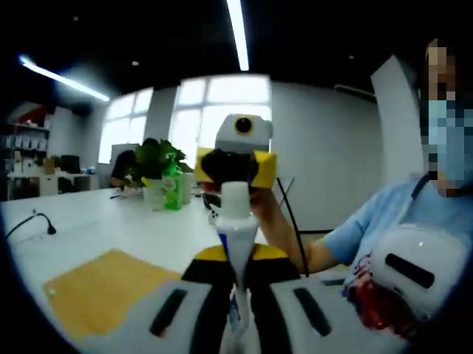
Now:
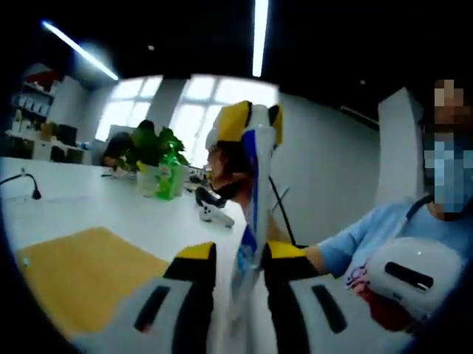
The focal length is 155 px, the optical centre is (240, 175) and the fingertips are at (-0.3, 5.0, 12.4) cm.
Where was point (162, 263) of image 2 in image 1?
[175, 274]
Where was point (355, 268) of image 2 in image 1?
[362, 256]
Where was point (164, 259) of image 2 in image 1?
[177, 270]
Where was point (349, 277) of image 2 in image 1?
[356, 266]
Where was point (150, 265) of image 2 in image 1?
[162, 277]
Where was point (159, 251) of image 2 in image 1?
[172, 262]
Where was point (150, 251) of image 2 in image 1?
[162, 264]
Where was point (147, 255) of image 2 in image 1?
[160, 269]
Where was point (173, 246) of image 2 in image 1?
[185, 255]
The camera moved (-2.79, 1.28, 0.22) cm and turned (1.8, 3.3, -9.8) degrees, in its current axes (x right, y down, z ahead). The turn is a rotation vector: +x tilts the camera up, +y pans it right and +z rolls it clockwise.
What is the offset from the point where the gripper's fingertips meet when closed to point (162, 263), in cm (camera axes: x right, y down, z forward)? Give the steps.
Match in image 1: (175, 274)
Lens distortion: too large to triangulate
Depth by eye ≈ 17.3 cm
Right of the camera ≈ -11.2 cm
Down from the camera ≈ 12.6 cm
From the fingertips = (right, down, depth) - fingertips = (-11.2, 12.6, 17.3) - (-0.3, 5.0, 12.4) = (-10.9, 7.6, 4.9) cm
Would closing now pinch that exact spot? no
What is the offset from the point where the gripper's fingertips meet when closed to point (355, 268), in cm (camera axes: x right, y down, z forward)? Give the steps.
Match in image 1: (362, 256)
Lens distortion: too large to triangulate
Depth by eye ≈ 16.4 cm
Right of the camera ≈ 18.8 cm
Down from the camera ≈ 15.1 cm
From the fingertips = (right, down, depth) - fingertips = (18.8, 15.1, 16.4) - (-0.3, 5.0, 12.4) = (19.1, 10.1, 4.0) cm
Would closing now pinch that exact spot? no
